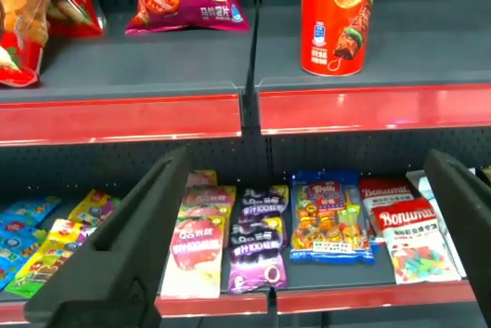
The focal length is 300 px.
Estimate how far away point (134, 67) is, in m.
0.32
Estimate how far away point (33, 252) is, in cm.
64.5
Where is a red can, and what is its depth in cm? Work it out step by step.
Position in the image: (335, 37)
Edge pixels: (301, 38), (367, 38)
Span in pixels = 367 - 301 = 66 px
Real span ≈ 6.2 cm
Distance = focal length * real span / span in pixels = 300 * 6.2 / 66 = 28.2 cm
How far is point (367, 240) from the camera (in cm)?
60.6
